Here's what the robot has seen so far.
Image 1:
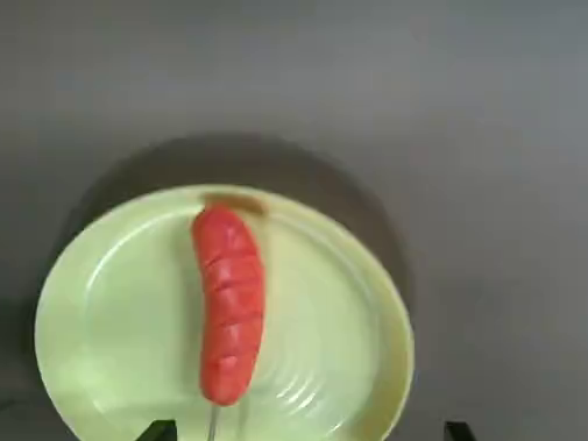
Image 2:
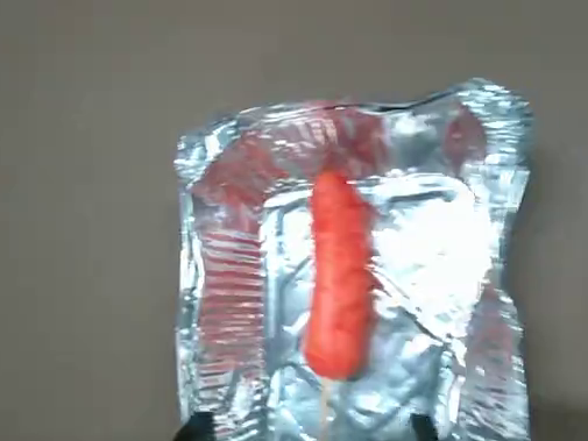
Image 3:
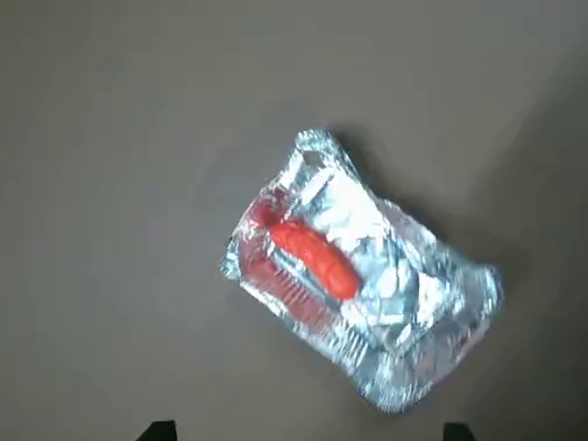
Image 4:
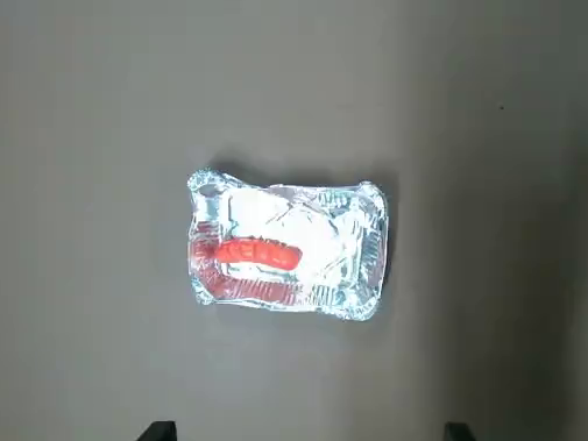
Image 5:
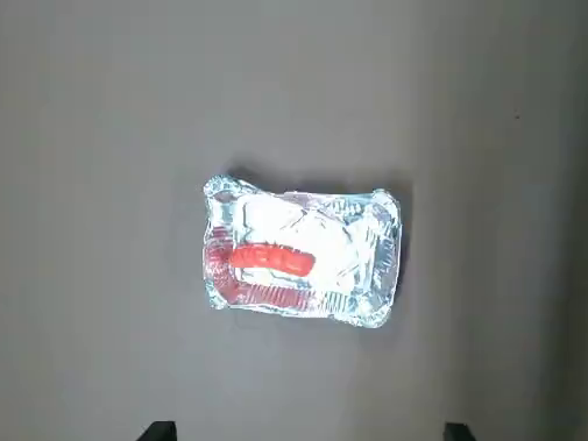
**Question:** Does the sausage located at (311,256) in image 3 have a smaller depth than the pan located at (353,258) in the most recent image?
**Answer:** yes

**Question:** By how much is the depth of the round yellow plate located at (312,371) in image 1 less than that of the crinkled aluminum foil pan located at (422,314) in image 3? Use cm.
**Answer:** 17.4 cm

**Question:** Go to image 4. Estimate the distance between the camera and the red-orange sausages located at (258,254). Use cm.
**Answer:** 54.2 cm

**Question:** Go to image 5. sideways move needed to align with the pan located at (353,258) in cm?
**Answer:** right: 2.1 cm

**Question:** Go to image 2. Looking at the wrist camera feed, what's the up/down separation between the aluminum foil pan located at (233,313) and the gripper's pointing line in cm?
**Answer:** up: 2.7 cm

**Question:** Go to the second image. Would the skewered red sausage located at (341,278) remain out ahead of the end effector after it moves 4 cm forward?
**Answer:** yes

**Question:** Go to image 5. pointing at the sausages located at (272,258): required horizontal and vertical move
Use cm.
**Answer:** left: 7.7 cm / up: 3.0 cm

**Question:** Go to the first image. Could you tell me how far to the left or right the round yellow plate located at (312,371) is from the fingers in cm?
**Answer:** left: 0.7 cm

